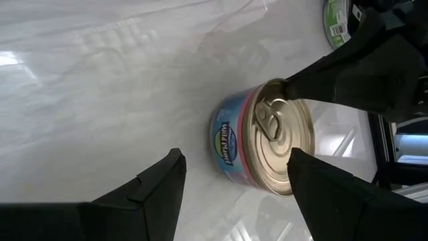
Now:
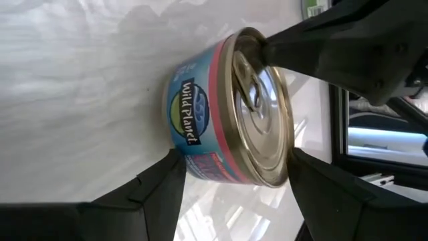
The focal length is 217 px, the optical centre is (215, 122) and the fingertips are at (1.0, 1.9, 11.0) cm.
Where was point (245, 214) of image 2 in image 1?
[294, 231]
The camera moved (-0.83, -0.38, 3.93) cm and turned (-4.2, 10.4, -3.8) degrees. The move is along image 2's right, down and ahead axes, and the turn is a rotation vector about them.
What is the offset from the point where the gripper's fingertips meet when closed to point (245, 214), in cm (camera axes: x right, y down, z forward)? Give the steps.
Same point in image 1: (294, 231)
Lens distortion: small
Without the rotation = (294, 231) rotated by (4.2, -10.4, 3.8) degrees = (244, 211)
Shift in y = 211 - 214 = -3 px, too small to triangulate
Depth by eye ≈ 20.8 cm
Right of the camera = (x - centre x) × depth / focal length = (245 - 215) × 20.8 / 217 = 2.9 cm
Down from the camera = (y - centre y) × depth / focal length = (214 - 122) × 20.8 / 217 = 8.8 cm
Offset = (right, down, depth) - fingertips = (2.9, 8.8, 20.8) - (1.0, 1.9, 11.0) = (1.9, 6.9, 9.8) cm
Would closing now pinch that exact spot? no
